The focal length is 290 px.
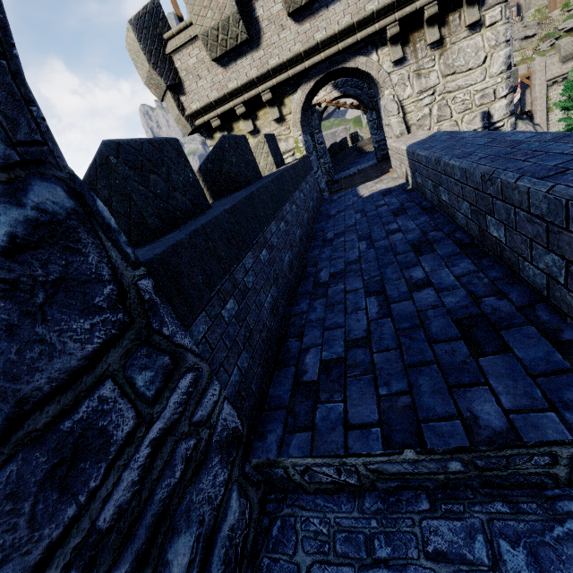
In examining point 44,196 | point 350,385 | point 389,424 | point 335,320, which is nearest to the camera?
point 44,196

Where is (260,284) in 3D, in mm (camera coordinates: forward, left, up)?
(3459, 319, 27)

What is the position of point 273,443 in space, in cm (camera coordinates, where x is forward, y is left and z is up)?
(232, 10, -127)

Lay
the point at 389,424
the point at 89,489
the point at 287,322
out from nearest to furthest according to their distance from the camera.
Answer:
1. the point at 89,489
2. the point at 389,424
3. the point at 287,322

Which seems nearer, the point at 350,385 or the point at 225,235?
the point at 350,385

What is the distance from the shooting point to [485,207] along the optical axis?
3234 mm

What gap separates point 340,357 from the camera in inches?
116

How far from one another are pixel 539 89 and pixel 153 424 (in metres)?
53.3

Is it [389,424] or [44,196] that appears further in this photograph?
[389,424]

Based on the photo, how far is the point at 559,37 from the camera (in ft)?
183

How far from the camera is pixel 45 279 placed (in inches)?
49.4

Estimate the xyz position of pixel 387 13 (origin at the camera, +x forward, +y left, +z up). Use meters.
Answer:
(7.91, -2.78, 7.53)

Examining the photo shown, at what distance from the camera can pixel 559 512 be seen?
170 cm

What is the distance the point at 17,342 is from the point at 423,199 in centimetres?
693

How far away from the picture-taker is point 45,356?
46.5 inches

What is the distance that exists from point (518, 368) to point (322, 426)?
1.51m

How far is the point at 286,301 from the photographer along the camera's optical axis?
13.6 feet

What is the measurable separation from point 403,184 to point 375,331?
259 inches

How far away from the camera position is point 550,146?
287 cm

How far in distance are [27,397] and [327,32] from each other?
10.8 metres

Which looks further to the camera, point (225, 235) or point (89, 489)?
point (225, 235)

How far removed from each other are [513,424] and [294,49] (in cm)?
1050

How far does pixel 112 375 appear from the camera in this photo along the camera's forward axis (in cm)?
142
